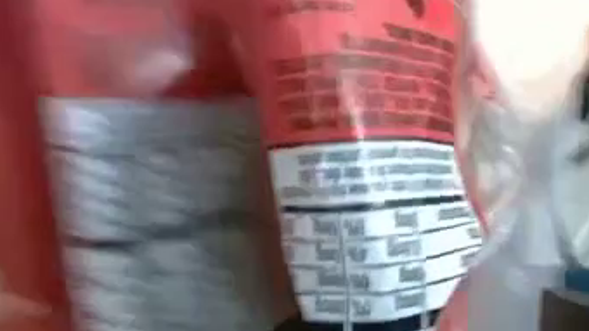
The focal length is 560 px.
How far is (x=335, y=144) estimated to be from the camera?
87mm

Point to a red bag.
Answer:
(349, 94)

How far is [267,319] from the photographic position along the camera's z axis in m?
0.120

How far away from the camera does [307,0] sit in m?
0.090

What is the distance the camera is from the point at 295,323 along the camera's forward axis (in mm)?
89

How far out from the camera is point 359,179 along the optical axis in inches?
3.37
